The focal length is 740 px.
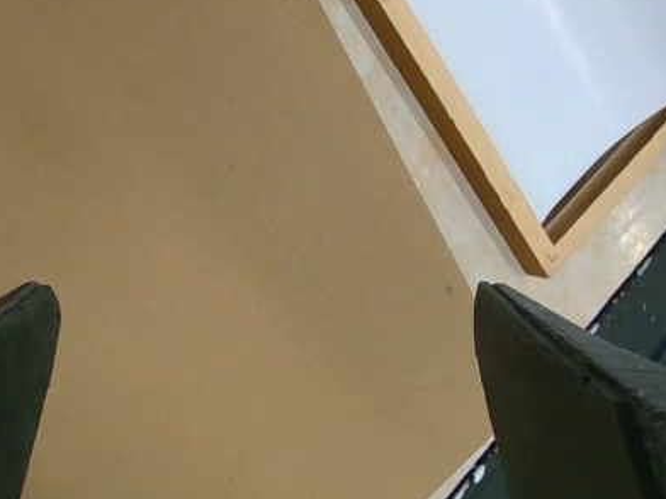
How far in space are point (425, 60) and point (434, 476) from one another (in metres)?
0.250

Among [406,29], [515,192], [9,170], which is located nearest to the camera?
[9,170]

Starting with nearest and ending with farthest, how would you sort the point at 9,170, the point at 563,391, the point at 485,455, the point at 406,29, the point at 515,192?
the point at 563,391 < the point at 9,170 < the point at 406,29 < the point at 515,192 < the point at 485,455

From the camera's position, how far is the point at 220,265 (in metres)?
0.379

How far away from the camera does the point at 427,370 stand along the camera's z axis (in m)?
0.453

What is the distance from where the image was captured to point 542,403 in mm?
117

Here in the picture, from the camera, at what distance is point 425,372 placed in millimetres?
453

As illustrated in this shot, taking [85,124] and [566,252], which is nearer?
[85,124]

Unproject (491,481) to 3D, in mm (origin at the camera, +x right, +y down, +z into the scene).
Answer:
(100, 148, 490)

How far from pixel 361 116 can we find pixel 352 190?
42mm

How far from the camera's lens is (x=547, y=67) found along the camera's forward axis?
1.539 feet

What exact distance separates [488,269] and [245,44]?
207mm

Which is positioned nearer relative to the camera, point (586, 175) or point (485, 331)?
point (485, 331)

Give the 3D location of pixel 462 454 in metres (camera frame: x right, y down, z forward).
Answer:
(0.079, 0.127, 0.474)

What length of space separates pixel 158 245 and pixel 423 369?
182 mm

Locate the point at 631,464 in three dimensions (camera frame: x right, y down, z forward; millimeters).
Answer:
(35, 25, 91)

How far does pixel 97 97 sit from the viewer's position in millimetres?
337

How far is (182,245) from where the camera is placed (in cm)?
36.8

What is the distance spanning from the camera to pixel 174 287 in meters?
0.369

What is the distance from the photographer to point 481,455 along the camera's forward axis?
1.597 feet

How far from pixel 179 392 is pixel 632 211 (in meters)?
0.338

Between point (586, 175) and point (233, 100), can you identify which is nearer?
point (233, 100)
